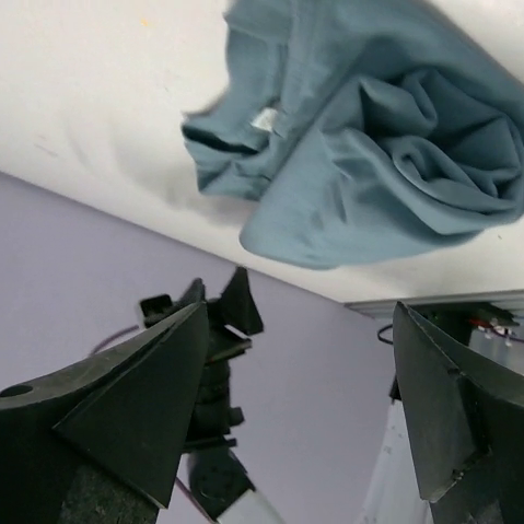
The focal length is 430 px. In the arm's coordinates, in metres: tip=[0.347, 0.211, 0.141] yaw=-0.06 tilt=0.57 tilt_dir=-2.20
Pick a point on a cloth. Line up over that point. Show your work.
Cloth: pixel (382, 141)
Where the gripper would land: (397, 38)
Offset right in the picture ≈ 0.008 m, ignoring height (the point only appears left of the landing spot because of the viewpoint)
Offset up in the picture ≈ -0.030 m
Picture right, in the arm's axes = (cos(yaw), sin(yaw)) = (cos(-0.06), sin(-0.06)) = (0.998, -0.060)
Picture up, in the arm's axes = (-sin(yaw), cos(yaw)) = (0.060, 0.998)
Move = offset right × picture right + offset up × picture up = 0.008 × (0.998, -0.060) + (-0.030) × (0.060, 0.998) = (0.006, -0.030) m
Goal = tip + move = (0.347, 0.211) + (0.006, -0.030) = (0.353, 0.181) m
Length of the move = √(0.006² + (-0.030)²) = 0.031 m
Lined up before the move (within 0.02 m)? 0.031 ≥ 0.02, so no
